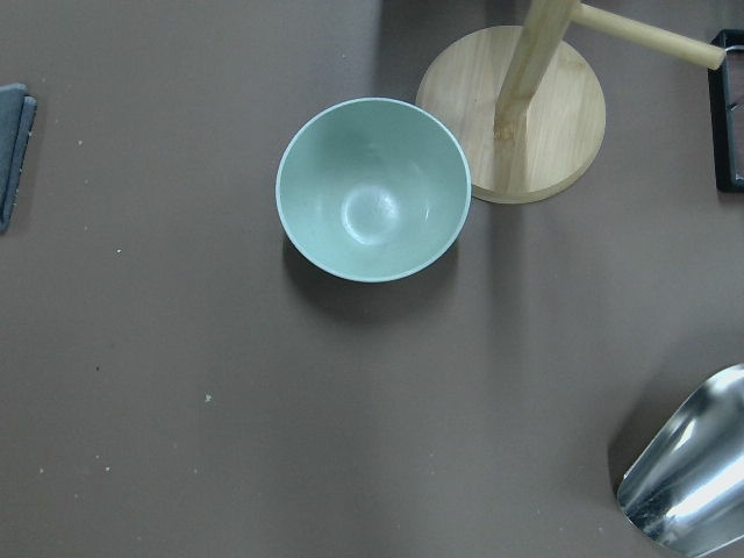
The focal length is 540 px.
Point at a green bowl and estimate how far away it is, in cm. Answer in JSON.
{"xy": [373, 179], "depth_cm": 42.0}
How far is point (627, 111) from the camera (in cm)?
43.4
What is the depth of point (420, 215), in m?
0.409
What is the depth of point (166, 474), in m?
0.392
